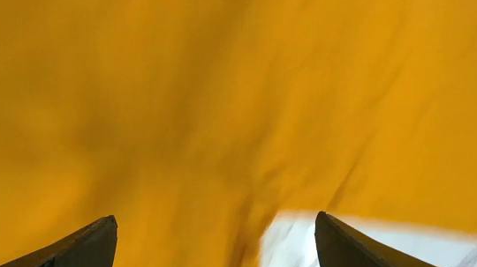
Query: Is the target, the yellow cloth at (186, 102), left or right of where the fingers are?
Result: left
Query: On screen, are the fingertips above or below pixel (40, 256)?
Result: above
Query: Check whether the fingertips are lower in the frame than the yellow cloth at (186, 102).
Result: yes
